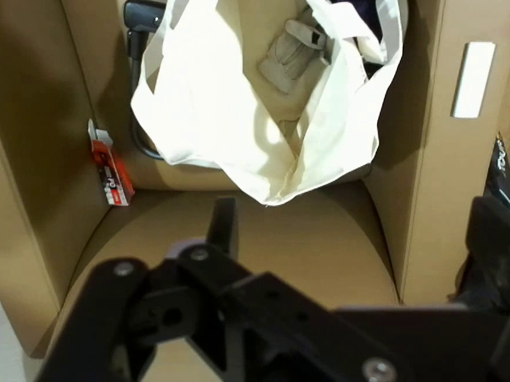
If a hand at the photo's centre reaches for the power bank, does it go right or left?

right

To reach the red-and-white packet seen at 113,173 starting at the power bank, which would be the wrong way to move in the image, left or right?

right

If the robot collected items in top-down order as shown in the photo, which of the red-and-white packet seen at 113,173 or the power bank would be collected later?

the red-and-white packet

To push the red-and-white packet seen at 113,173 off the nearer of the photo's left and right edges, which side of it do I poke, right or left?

right

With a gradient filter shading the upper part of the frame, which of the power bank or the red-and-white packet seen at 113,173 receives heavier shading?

the power bank

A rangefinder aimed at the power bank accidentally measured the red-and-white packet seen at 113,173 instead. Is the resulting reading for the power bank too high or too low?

too high

